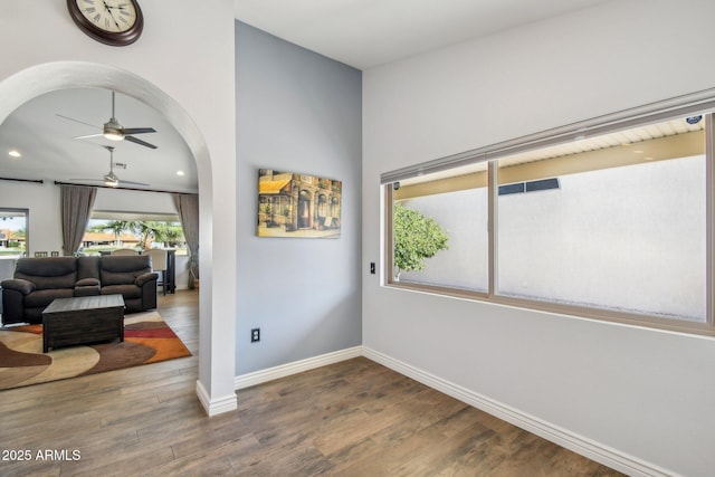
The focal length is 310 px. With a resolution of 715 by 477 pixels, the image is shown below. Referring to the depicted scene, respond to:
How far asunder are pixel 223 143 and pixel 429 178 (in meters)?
1.82

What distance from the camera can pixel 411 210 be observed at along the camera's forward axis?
3.20 metres

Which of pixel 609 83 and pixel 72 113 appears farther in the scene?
pixel 72 113

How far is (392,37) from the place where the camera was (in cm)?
269

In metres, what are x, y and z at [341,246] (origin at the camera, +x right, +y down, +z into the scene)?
(-0.17, 0.08, 3.34)

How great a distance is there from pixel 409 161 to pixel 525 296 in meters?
1.56

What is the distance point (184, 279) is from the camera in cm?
824

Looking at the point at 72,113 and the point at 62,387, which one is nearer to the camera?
the point at 62,387

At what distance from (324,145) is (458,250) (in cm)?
169

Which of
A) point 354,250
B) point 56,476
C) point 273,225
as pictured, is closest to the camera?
point 56,476

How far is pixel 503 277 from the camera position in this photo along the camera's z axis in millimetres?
2422

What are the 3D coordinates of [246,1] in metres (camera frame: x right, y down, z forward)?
(-0.84, -1.80, 2.35)

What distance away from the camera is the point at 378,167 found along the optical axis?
332cm

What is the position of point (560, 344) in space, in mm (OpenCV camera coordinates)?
(1302, 681, 1987)

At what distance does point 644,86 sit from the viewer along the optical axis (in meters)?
1.69

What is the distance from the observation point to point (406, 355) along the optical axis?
3.00 m

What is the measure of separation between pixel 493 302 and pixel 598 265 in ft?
2.37

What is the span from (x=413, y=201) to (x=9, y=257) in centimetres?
818

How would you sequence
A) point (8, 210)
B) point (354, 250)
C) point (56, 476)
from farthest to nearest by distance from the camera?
point (8, 210) > point (354, 250) > point (56, 476)

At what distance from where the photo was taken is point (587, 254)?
6.68 ft

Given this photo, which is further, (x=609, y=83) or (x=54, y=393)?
(x=54, y=393)

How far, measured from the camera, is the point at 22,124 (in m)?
4.25

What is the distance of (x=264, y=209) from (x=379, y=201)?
3.95 ft
